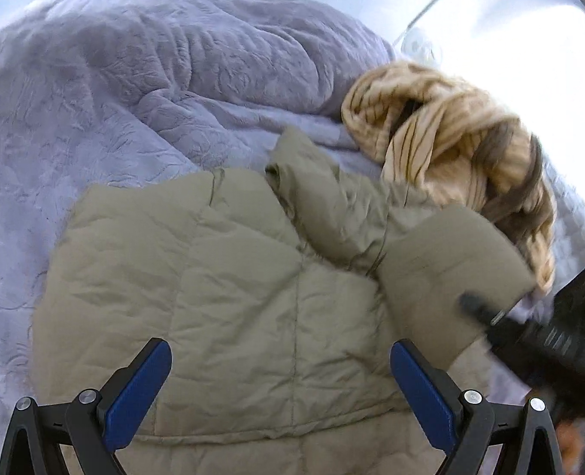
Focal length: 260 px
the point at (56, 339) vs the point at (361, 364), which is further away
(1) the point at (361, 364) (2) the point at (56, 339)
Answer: 1
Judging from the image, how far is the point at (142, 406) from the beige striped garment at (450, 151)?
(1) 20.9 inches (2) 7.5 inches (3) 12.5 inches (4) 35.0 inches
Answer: 1
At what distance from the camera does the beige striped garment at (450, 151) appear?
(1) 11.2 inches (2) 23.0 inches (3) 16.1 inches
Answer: 3
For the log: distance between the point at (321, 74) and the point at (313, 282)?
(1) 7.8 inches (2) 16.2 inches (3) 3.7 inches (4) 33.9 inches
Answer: 2
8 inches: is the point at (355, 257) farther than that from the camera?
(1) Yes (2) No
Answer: 1
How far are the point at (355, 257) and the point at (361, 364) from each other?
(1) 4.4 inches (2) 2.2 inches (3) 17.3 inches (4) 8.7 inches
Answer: 1
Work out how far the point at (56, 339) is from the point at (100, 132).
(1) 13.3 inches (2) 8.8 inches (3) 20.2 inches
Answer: 2
